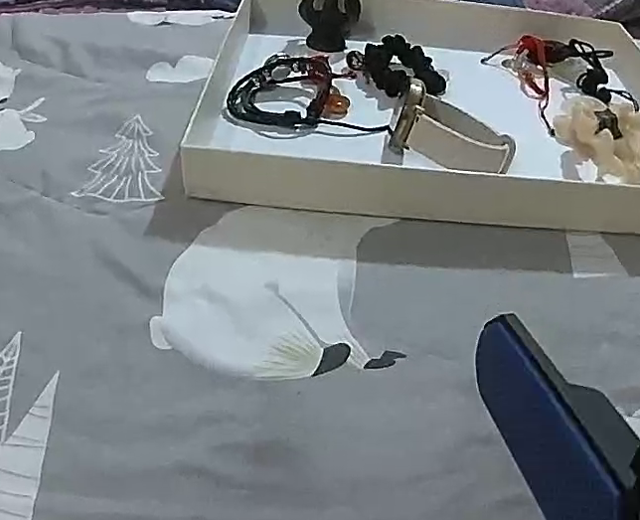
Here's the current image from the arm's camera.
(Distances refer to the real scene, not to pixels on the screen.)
Estimate the distance that separates point (254, 146) and point (6, 294). 0.170 metres.
Point (254, 16) is further than point (147, 189) by how much? 0.148 metres.
Is point (77, 194) nearer to the camera than point (6, 294), or the other way round? Point (6, 294).
Depth estimate for point (254, 146), please. 0.363 metres.
